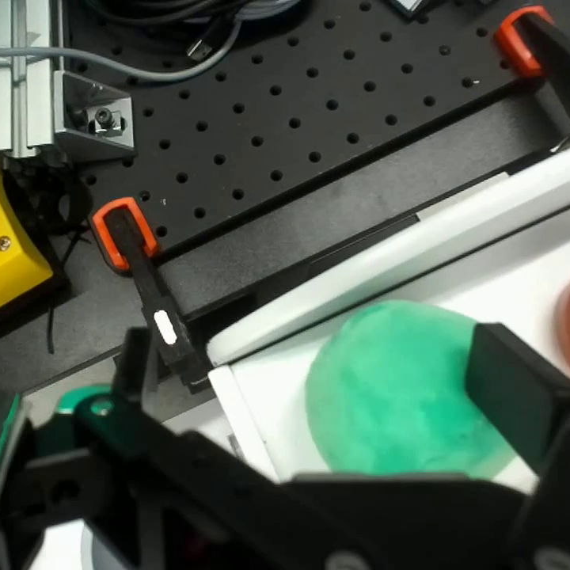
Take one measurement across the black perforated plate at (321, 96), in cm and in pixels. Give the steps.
Real size ~ 26.4 cm
Edges: (81, 170), (499, 53)
Size in the image = sqrt((499 - 81)**2 + (170 - 53)**2) = 434 px
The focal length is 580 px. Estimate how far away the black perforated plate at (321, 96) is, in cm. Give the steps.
Distance = focal length * real size / size in the image = 580 * 26.4 / 434 = 35.3 cm
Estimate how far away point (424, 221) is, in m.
0.184
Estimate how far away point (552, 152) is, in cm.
35.7
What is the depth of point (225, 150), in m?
0.355
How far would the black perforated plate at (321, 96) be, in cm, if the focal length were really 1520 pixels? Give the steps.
Distance = focal length * real size / size in the image = 1520 * 26.4 / 434 = 92.5 cm
